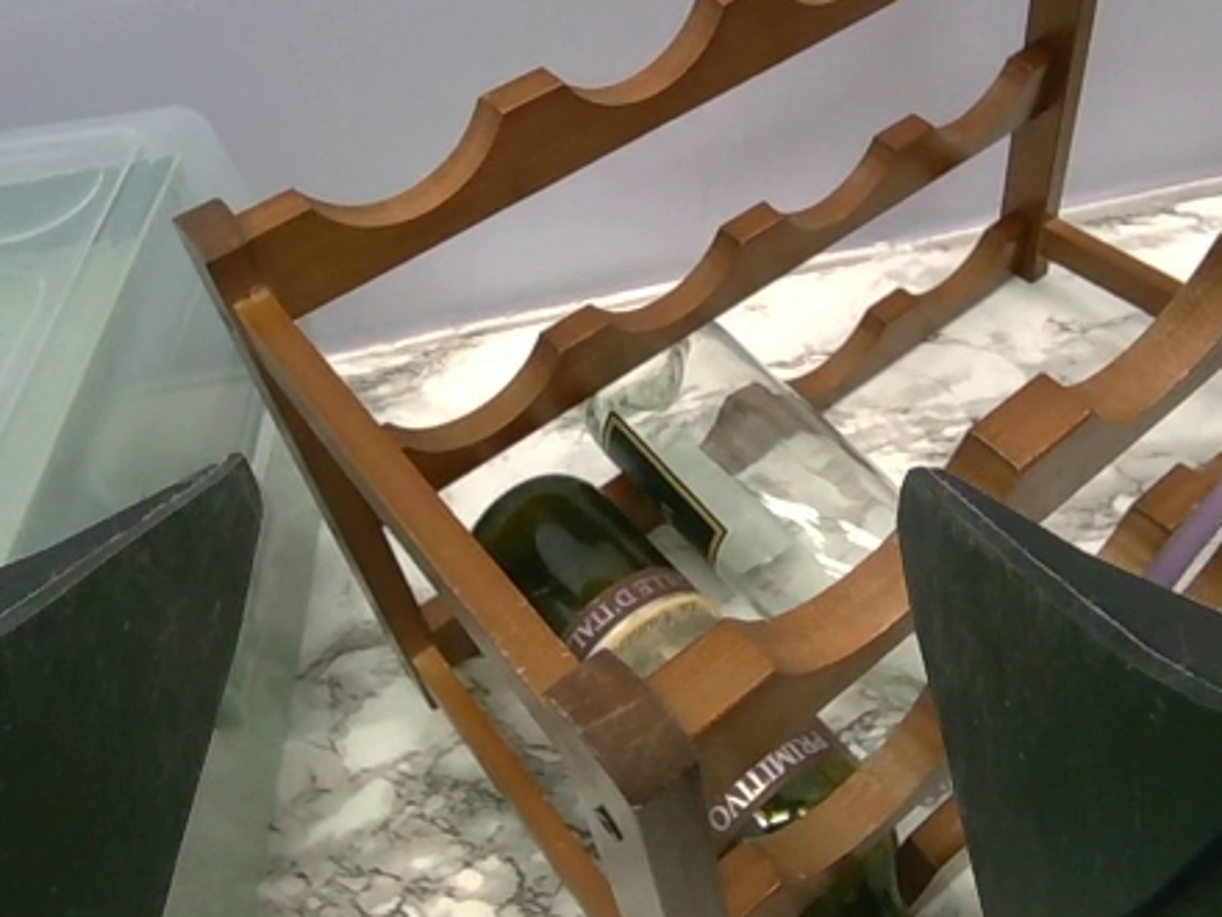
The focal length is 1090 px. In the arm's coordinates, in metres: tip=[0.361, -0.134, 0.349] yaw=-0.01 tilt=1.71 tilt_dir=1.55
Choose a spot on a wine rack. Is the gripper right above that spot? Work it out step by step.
Wine rack: pixel (681, 910)
Where the gripper would land: (626, 729)
Offset right in the image ≈ 0.005 m
Offset up in the image ≈ -0.008 m
Image right, in the arm's axes = (cos(yaw), sin(yaw)) = (cos(-0.01), sin(-0.01)) = (1.000, -0.010)
Image up, in the arm's axes = (-sin(yaw), cos(yaw)) = (0.010, 1.000)
Move = offset right * image right + offset up * image up = 0.005 * (1.000, -0.010) + (-0.008) * (0.010, 1.000) = (0.005, -0.008) m
Target = tip + move = (0.361, -0.134) + (0.005, -0.008) = (0.366, -0.142) m
Distance to move = sqrt(0.005^2 + (-0.008)^2) = 0.009 m
Lined up (within 0.02 m)? 0.009 < 0.02, so yes
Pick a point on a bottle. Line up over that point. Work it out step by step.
Bottle: pixel (565, 543)
Where the gripper would land: (626, 729)
Offset right in the image ≈ -0.038 m
Offset up in the image ≈ 0.158 m
Image right, in the arm's axes = (cos(yaw), sin(yaw)) = (cos(-0.01), sin(-0.01)) = (1.000, -0.010)
Image up, in the arm's axes = (-sin(yaw), cos(yaw)) = (0.010, 1.000)
Move = offset right * image right + offset up * image up = -0.038 * (1.000, -0.010) + 0.158 * (0.010, 1.000) = (-0.036, 0.158) m
Target = tip + move = (0.361, -0.134) + (-0.036, 0.158) = (0.325, 0.024) m
Distance to move = sqrt((-0.036)^2 + 0.158^2) = 0.162 m
Lined up before the move (within 0.02 m)? 0.162 >= 0.02, so no
